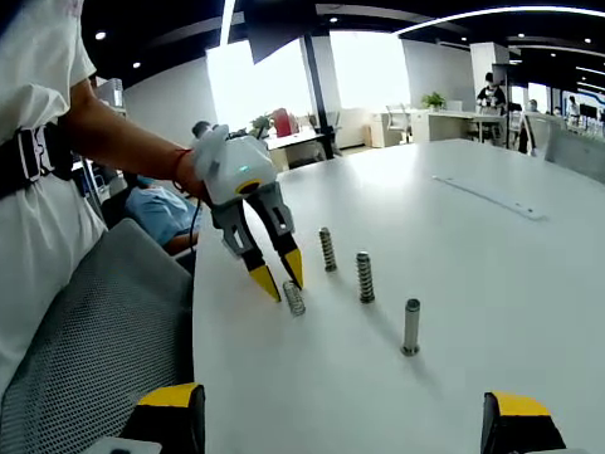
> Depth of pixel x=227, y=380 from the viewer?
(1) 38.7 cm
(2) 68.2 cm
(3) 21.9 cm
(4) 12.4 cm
3
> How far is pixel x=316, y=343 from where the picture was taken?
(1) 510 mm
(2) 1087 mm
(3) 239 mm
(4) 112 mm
3
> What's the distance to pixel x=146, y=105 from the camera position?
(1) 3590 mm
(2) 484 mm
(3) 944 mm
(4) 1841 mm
1
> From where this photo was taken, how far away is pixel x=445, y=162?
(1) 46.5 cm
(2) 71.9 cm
2
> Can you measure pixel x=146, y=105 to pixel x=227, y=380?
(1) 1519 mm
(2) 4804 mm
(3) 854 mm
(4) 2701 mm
2
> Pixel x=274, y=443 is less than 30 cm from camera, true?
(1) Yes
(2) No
1
